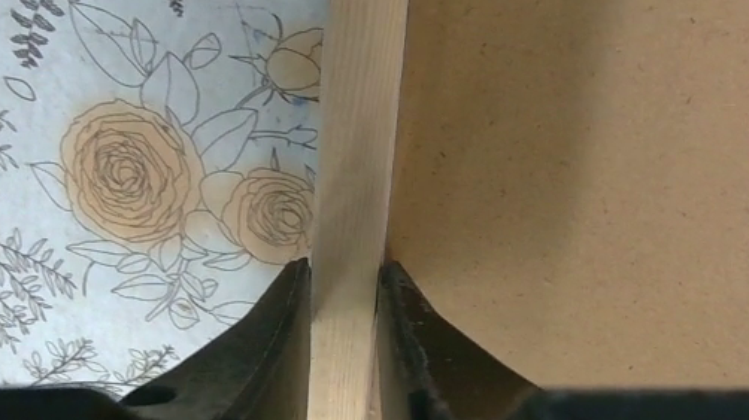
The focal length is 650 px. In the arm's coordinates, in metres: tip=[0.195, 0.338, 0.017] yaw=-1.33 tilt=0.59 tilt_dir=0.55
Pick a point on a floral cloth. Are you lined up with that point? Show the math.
Floral cloth: at (14, 139)
Where the gripper would land: (348, 270)
Error right in the picture ≈ -0.093 m
Error up in the picture ≈ 0.026 m
Picture right, in the arm's axes = (cos(yaw), sin(yaw)) = (cos(-1.33), sin(-1.33)) = (0.238, -0.971)
Picture up, in the arm's axes = (-sin(yaw), cos(yaw)) = (0.971, 0.238)
Move = error right · picture right + error up · picture up = -0.093 · (0.238, -0.971) + 0.026 · (0.971, 0.238) = (0.003, 0.096) m
New position = tip + move = (0.195, 0.338) + (0.003, 0.096) = (0.198, 0.434) m
Length of the move = √(0.003² + 0.096²) = 0.096 m
Lined up (within 0.02 m)? 0.096 ≥ 0.02, so no
